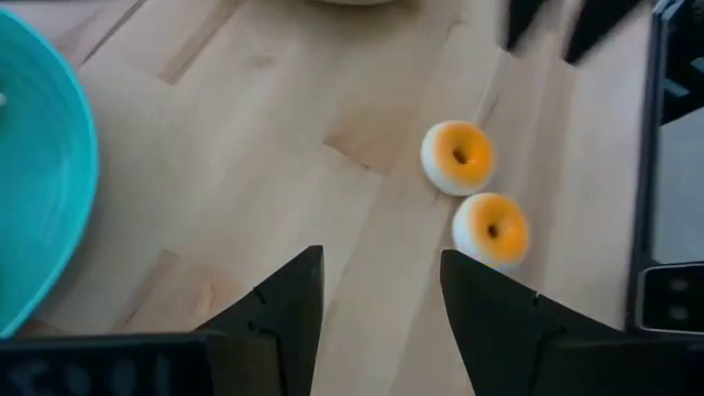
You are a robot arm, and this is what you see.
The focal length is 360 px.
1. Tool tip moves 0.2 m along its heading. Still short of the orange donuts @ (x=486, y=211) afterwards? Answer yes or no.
No
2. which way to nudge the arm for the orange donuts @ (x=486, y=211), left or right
Right
